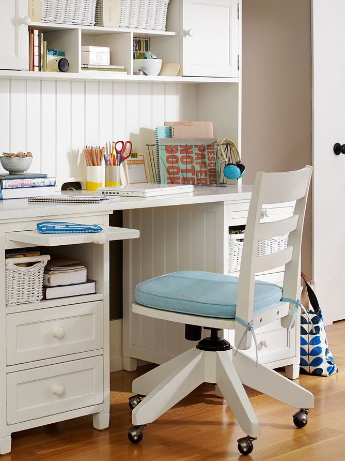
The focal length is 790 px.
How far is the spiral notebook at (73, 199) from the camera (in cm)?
267.4
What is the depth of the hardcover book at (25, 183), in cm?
286.7
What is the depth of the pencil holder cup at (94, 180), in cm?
313.3
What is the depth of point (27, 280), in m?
2.463
